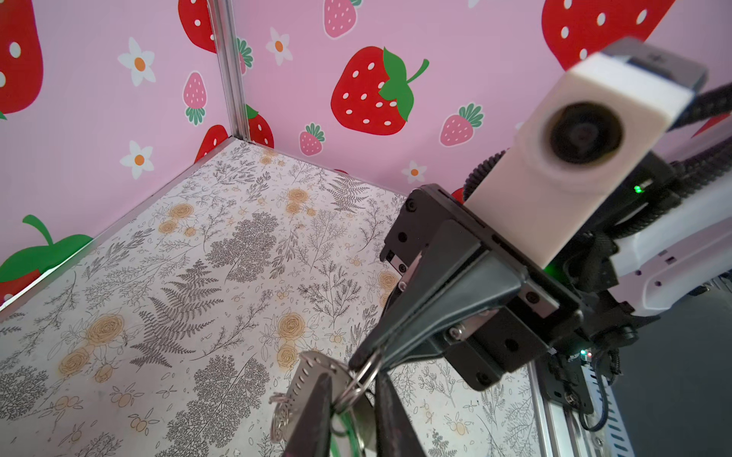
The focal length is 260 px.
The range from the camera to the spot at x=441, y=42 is 18.4 inches.
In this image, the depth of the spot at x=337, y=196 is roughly 23.1 inches.
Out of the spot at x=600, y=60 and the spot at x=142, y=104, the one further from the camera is the spot at x=142, y=104.
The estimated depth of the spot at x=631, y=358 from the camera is 17.5 inches.
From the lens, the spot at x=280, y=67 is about 22.9 inches away.
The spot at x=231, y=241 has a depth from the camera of 18.1 inches.
